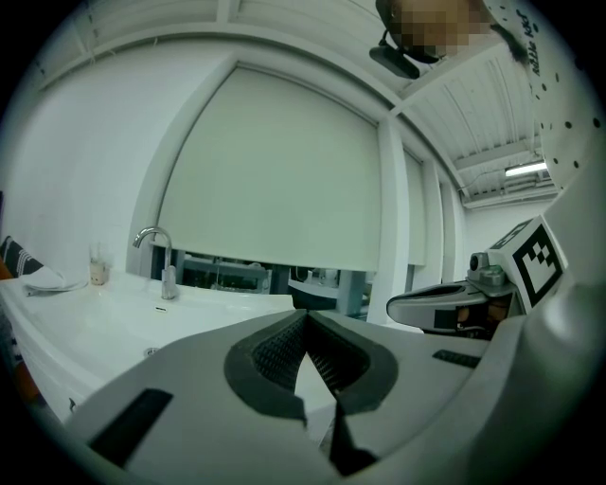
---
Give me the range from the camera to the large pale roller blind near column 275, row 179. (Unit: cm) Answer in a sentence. From the viewpoint of this photo, the large pale roller blind near column 275, row 179 is 81.2 cm away.
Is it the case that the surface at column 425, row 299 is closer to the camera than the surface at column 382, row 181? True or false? True.
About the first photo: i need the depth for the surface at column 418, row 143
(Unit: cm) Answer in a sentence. The surface at column 418, row 143 has a depth from the camera of 136.2 cm.
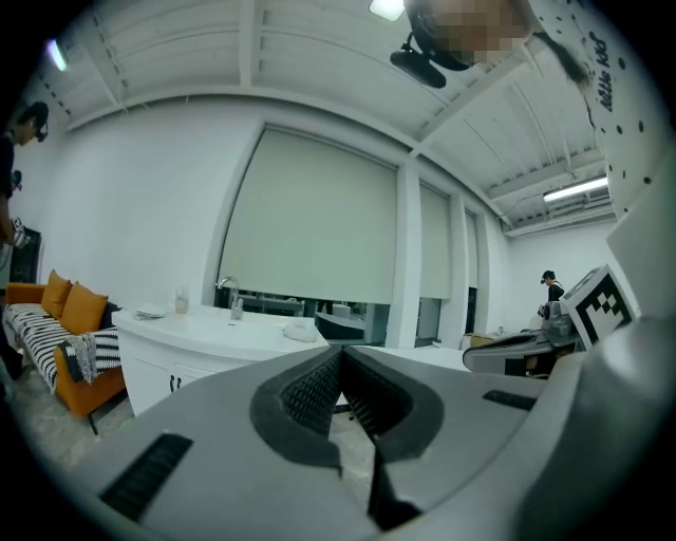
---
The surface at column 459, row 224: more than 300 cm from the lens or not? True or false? False.
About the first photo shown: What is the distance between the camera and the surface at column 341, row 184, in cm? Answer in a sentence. Looking through the camera, the surface at column 341, row 184 is about 100.2 cm away.
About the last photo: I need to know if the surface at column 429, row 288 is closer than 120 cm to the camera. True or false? False.
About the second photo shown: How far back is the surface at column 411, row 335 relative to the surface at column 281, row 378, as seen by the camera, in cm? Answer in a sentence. Along the optical axis, the surface at column 411, row 335 is offset behind the surface at column 281, row 378 by 133.1 cm.
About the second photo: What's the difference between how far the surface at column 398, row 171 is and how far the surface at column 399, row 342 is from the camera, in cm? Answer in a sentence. Seen from the camera, the surface at column 398, row 171 lies further off than the surface at column 399, row 342 by about 34.8 cm.
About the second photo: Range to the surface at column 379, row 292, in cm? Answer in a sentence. The distance between the camera and the surface at column 379, row 292 comes out to 148.7 cm.
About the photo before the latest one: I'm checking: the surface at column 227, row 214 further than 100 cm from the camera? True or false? False.
